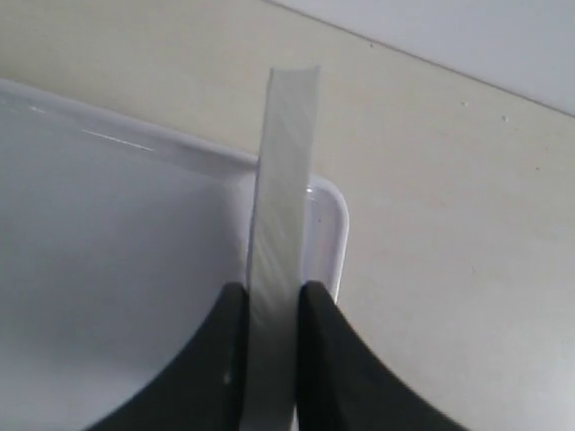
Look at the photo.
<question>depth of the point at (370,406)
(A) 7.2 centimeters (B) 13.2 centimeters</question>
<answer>A</answer>
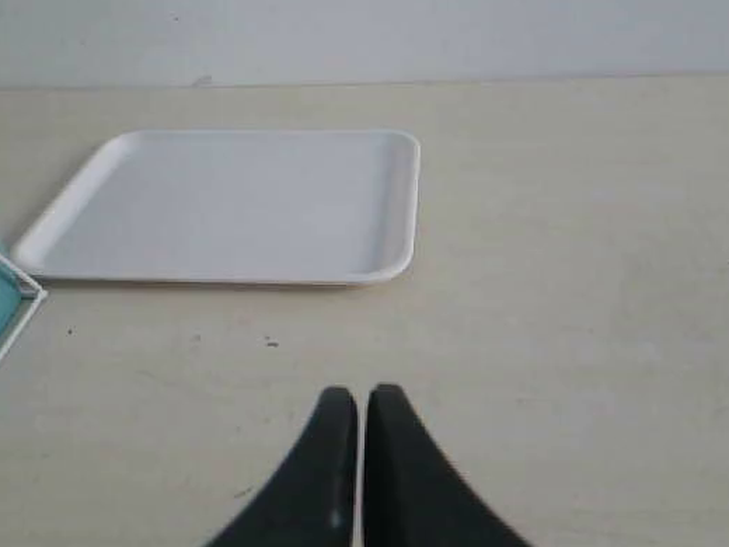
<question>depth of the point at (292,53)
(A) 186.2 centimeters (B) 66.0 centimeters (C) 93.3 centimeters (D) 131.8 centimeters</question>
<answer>B</answer>
